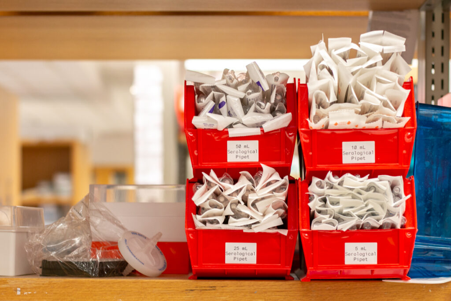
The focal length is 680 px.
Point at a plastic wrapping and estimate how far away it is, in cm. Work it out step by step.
Location: (78, 244)
Edge pixels: (27, 257), (126, 230)
Size in the image = √((126 - 27)² + (257 - 230)²) = 103 px
Real size ≈ 13.5 cm
Distance = focal length · real size / size in the image = 680 · 13.5 / 103 = 89.1 cm
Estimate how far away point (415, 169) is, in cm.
85.5
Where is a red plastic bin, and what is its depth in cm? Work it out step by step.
Location: (333, 139)
Edge pixels: (299, 139), (413, 140)
Size in the image = √((413 - 299)² + (140 - 139)²) = 114 px
Real size ≈ 13.3 cm
Distance = focal length · real size / size in the image = 680 · 13.3 / 114 = 79.3 cm
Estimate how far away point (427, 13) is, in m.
0.997
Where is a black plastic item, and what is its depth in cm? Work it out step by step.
Location: (83, 268)
Edge pixels: (42, 269), (125, 268)
Size in the image = √((125 - 42)² + (269 - 268)²) = 83 px
Real size ≈ 10.5 cm
Distance = focal length · real size / size in the image = 680 · 10.5 / 83 = 86.0 cm
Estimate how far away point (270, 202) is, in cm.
79.8
